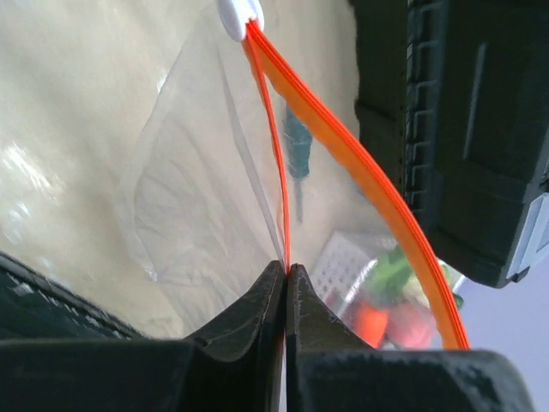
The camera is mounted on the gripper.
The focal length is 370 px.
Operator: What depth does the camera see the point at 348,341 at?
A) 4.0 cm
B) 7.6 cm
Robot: B
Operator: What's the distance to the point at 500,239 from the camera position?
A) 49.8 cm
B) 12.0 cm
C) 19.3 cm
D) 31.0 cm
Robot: D
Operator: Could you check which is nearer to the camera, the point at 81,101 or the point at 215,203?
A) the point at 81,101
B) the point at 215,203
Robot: A
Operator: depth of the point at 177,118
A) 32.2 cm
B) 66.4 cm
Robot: A
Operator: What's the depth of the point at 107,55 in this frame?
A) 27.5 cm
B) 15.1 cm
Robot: A
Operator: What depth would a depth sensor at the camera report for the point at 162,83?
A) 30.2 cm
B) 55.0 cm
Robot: A
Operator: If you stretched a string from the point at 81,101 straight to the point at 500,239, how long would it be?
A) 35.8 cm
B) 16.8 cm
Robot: A
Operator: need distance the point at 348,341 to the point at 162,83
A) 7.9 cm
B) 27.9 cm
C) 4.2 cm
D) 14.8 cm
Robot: B
